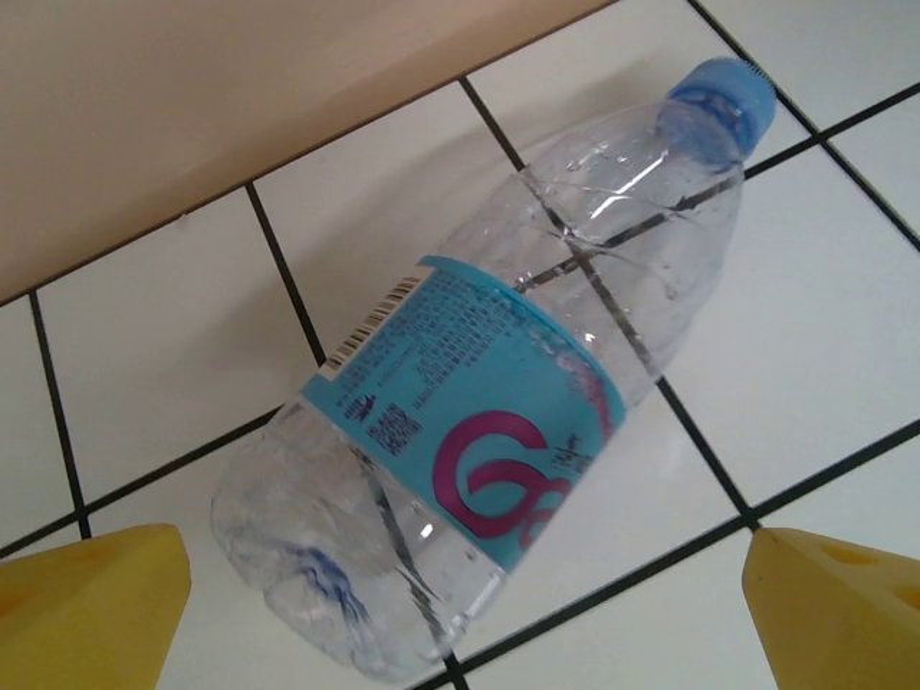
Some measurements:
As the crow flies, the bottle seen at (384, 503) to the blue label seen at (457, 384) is 28 mm.
